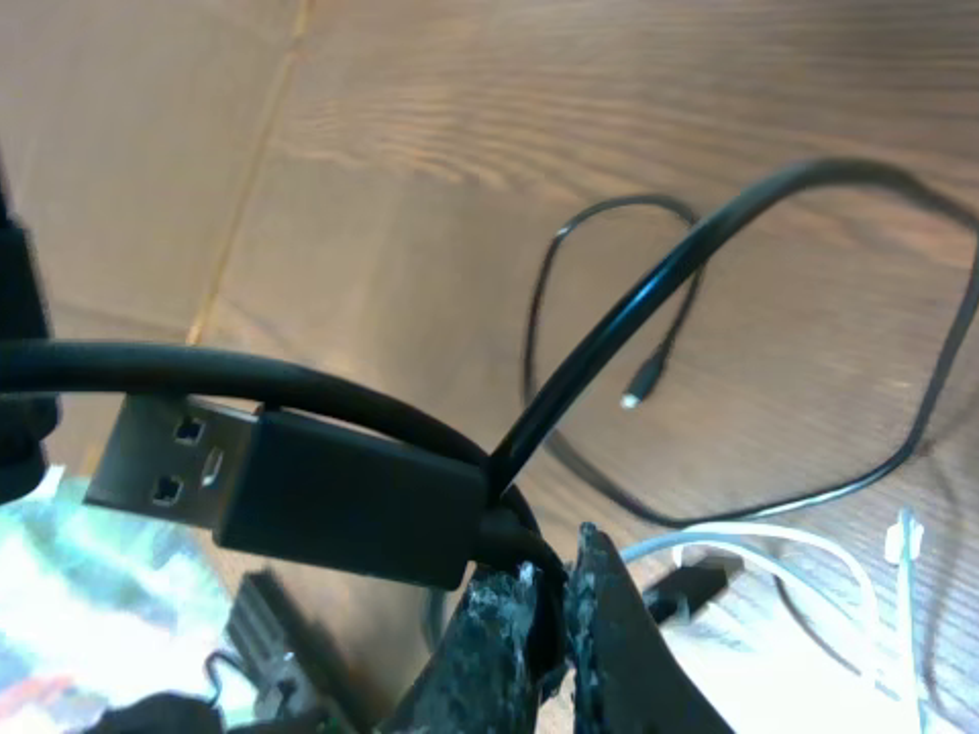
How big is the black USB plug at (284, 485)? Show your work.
Actual size ≈ 5.0 cm
Endpoints: (106, 450), (480, 524)
Size in the image = √((480 − 106)² + (524 − 450)²) = 381 px
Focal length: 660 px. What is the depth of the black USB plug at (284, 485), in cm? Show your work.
Depth = focal length × actual size ÷ size in the image = 660 × 5.0 ÷ 381 = 8.7 cm
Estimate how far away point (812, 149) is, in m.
0.32
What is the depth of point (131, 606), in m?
0.91
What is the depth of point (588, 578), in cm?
8.1
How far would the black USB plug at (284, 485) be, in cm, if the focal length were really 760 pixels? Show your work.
Depth = focal length × actual size ÷ size in the image = 760 × 5.0 ÷ 381 = 10.0 cm
